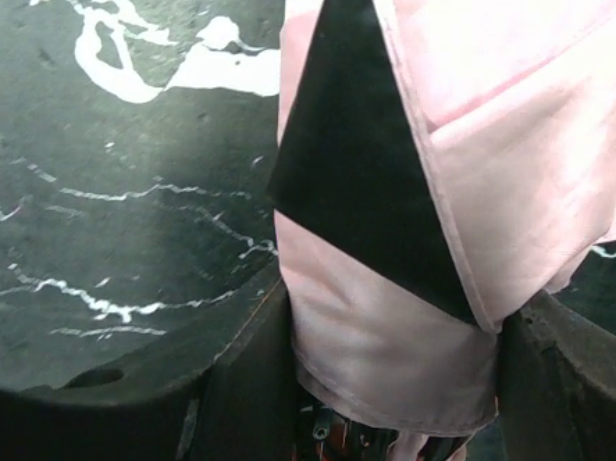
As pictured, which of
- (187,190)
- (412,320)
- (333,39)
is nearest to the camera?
(333,39)

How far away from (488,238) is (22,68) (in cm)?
11.1

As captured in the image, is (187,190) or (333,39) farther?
(187,190)

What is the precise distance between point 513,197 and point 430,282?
18mm

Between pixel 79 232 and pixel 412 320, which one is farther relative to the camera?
pixel 79 232

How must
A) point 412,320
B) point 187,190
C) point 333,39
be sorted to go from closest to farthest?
point 333,39, point 412,320, point 187,190

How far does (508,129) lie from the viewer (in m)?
0.08

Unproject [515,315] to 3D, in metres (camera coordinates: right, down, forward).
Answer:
(0.037, 0.015, 0.103)

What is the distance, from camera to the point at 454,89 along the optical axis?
7.5 centimetres

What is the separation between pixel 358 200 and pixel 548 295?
5.0 cm

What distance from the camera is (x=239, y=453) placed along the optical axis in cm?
9.0

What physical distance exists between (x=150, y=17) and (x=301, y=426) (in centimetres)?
9.7

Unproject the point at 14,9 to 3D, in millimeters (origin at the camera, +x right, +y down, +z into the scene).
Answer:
(-63, -49, 139)

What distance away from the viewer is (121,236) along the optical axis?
151 mm

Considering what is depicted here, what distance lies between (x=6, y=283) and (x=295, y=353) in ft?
0.24

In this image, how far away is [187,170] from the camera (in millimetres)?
149

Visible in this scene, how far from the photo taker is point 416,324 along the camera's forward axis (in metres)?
0.10

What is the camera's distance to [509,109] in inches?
3.09

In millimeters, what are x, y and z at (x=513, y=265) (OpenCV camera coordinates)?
(33, 6, 93)

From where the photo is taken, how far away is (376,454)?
0.13 metres

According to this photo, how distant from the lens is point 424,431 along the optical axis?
119mm

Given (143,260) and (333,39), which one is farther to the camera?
(143,260)

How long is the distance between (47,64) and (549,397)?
0.12 m
